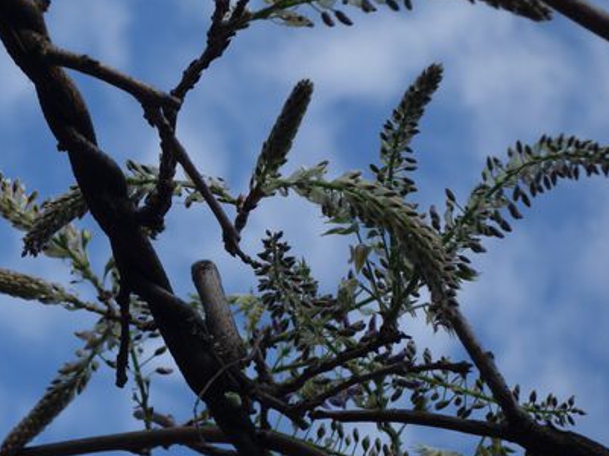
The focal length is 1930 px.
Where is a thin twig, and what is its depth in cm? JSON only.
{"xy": [199, 184], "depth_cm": 133.6}
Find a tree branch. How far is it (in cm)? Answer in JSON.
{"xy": [110, 76], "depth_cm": 129.6}
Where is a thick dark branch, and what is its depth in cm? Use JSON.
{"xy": [187, 437], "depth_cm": 157.7}
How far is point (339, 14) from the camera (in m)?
1.308
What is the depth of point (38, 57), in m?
1.332
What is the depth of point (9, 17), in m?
1.338
